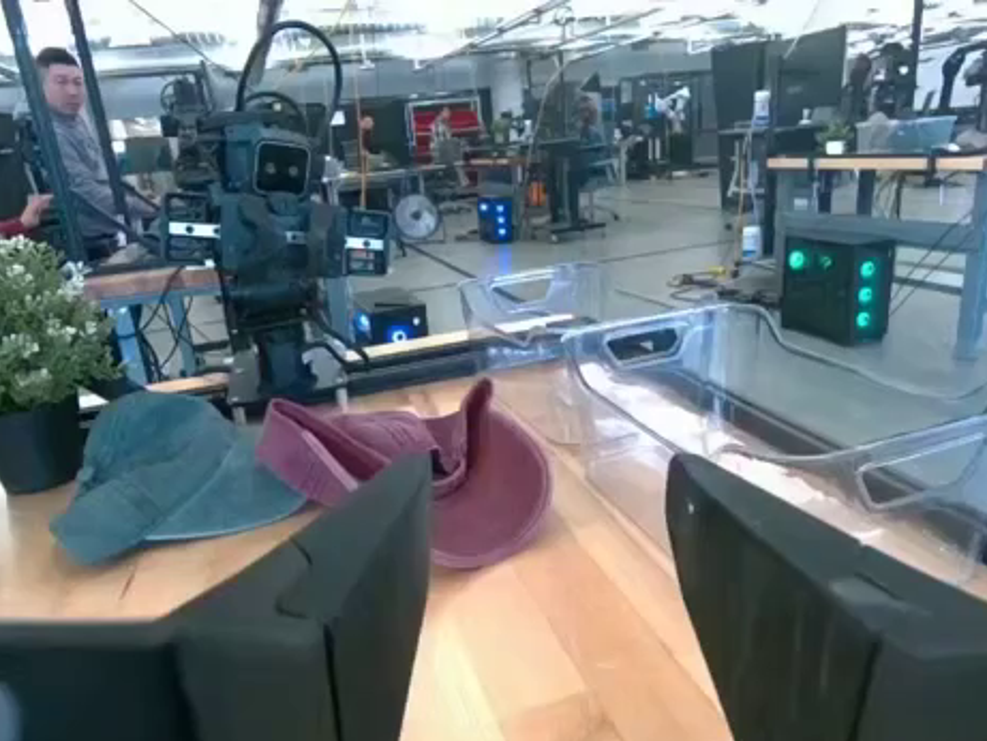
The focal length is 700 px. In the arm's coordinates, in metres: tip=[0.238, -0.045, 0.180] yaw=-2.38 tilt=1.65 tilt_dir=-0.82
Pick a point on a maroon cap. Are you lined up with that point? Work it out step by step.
Maroon cap: pixel (322, 452)
Where the gripper would land if lowered straight down: below the picture
Offset right in the picture ≈ -0.123 m
Offset up in the picture ≈ 0.332 m
Picture right, in the arm's axes = (cos(yaw), sin(yaw)) = (cos(-2.38), sin(-2.38)) = (-0.724, -0.690)
Picture up, in the arm's axes = (-sin(yaw), cos(yaw)) = (0.690, -0.724)
Move = offset right × picture right + offset up × picture up = -0.123 × (-0.724, -0.690) + 0.332 × (0.690, -0.724) = (0.318, -0.155) m
New position = tip + move = (0.238, -0.045) + (0.318, -0.155) = (0.556, -0.200) m
Length of the move = √(0.318² + (-0.155)²) = 0.354 m
Lined up (within 0.02 m)? 0.354 ≥ 0.02, so no
